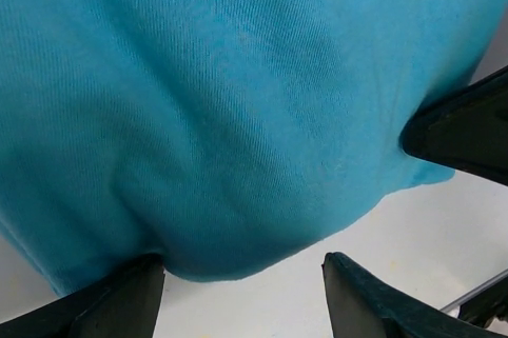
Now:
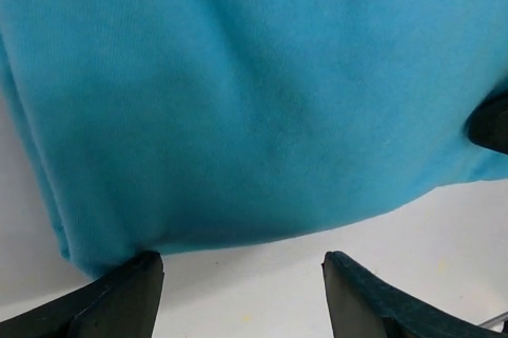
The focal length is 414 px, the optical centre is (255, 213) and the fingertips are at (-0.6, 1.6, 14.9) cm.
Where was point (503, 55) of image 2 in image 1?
[427, 70]
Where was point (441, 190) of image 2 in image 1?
[389, 196]
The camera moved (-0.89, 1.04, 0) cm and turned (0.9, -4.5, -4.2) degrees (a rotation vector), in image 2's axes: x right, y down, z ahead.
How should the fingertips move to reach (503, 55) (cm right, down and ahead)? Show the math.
Same point in image 1: (427, 70)
Lens distortion: small
Without the rotation = (427, 70) rotated by (-0.9, 4.5, 4.2) degrees = (476, 87)
Disparity in y = 87 - 55 = 32 px
Pixels from centre = 87 - 213 = -126 px
Depth = (focal length · move down - pixels from centre · move ahead) / disparity = (414 · 1.04 - (-126) · 0) / 32 = (430.56 - 0) / 32 = 430.56 / 32 = 13.5 cm
Right of the camera = (x - centre x) · depth / focal length = (503 - 255) · 13.5 / 414 = 8.1 cm
Down from the camera = (y - centre y) · depth / focal length = (55 - 213) · 13.5 / 414 = -5.2 cm
Offset = (right, down, depth) - fingertips = (8.1, -5.2, 13.5) - (-0.6, 1.6, 14.9) = (8.7, -6.8, -1.4) cm
Is that point where the fingertips would close? no
